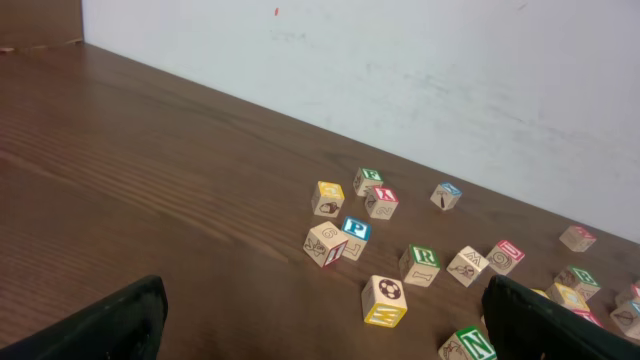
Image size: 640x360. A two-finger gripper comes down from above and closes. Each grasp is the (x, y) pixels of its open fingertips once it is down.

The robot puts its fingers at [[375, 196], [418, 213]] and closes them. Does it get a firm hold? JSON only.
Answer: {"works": false, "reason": "slips"}

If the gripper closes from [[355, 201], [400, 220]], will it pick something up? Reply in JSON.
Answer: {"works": true}

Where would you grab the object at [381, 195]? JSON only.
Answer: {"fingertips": [[349, 195], [407, 221]]}

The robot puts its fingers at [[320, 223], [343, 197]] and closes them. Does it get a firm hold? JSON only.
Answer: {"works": true}

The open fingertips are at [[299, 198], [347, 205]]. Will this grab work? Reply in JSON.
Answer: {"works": true}

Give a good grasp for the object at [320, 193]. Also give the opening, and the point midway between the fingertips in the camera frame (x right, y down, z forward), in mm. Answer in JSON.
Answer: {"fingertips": [[304, 203], [343, 207]], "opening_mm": 52, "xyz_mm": [2, 31, 403]}

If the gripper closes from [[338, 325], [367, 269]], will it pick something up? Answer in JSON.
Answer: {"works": false, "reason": "slips"}

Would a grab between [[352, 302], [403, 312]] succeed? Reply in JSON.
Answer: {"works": true}

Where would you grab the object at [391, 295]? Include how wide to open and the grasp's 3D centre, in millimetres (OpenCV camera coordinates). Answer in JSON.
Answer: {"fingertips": [[364, 273], [388, 348]], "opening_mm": 77, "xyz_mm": [48, 116, 297]}

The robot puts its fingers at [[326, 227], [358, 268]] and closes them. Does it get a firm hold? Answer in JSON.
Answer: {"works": true}

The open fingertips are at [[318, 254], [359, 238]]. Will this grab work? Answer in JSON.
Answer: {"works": false, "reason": "finger_hits_object"}

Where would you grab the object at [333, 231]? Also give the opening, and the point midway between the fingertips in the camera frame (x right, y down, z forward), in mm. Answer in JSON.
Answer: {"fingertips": [[298, 238], [367, 256]], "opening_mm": 77, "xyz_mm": [11, 71, 345]}

